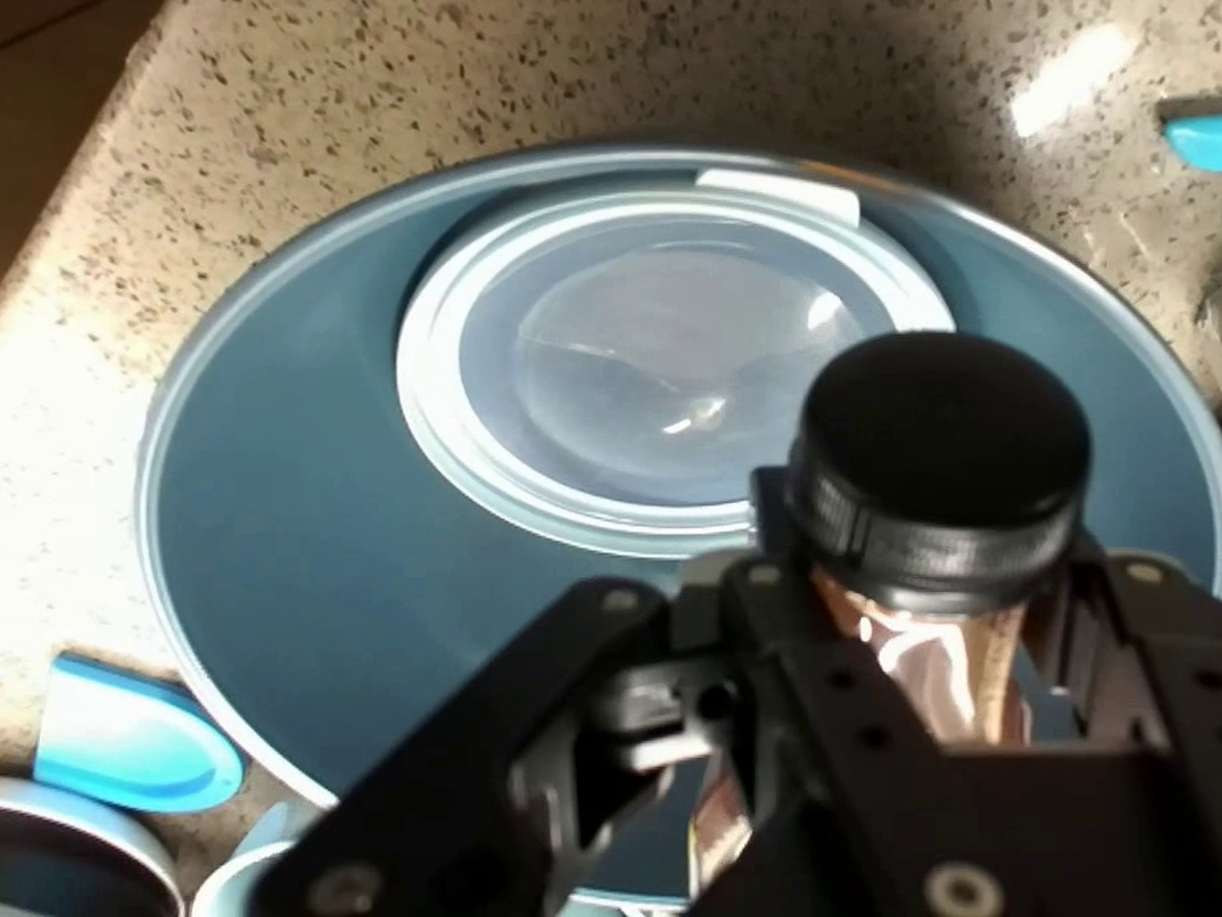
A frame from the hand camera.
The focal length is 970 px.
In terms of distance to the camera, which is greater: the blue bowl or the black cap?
blue bowl

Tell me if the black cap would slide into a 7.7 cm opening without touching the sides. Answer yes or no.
yes

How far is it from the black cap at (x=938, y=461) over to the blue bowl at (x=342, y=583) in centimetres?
22.6

